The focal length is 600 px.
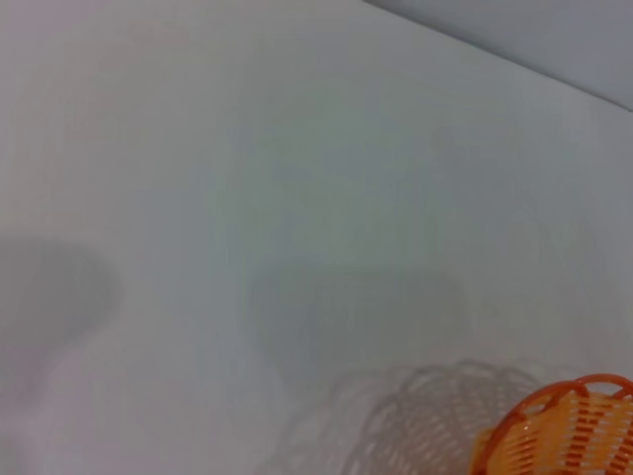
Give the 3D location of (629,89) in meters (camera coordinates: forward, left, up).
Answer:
(0.474, -0.249, 0.117)

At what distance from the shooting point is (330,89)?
29.5cm

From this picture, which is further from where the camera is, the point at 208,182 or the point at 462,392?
the point at 462,392

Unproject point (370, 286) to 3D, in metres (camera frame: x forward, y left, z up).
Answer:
(0.261, -0.026, -0.020)

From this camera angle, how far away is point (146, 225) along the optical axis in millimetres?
212

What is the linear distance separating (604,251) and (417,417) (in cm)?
21.0

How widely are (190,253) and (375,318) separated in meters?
0.086

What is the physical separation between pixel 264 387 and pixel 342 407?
0.034m

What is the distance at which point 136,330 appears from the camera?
19.6 centimetres

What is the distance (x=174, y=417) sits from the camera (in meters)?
0.192

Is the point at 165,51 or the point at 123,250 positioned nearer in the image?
the point at 123,250

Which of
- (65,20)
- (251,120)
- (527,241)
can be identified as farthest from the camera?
(527,241)

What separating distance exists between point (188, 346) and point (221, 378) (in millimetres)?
16

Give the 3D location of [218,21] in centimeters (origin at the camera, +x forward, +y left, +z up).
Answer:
(26.9, 4.1, 9.7)

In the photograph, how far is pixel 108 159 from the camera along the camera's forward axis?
213 mm

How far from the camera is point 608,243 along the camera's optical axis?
0.394 metres

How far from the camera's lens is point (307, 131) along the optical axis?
0.275m

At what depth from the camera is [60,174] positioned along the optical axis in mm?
201

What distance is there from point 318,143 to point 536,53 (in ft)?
0.725

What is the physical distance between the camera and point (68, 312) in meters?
0.186

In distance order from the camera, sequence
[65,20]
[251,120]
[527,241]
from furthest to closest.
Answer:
1. [527,241]
2. [251,120]
3. [65,20]

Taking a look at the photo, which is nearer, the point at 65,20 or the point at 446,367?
the point at 65,20
